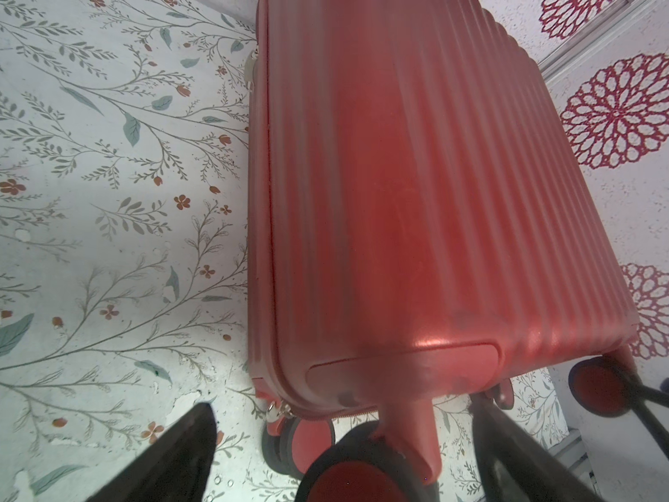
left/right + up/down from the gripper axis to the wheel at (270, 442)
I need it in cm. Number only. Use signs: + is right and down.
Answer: (-7.7, 18.5)
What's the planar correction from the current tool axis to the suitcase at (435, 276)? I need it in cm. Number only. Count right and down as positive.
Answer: (3.7, -2.2)
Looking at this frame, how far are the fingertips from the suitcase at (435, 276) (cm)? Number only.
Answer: 6.4
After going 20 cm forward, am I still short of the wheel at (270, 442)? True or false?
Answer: False
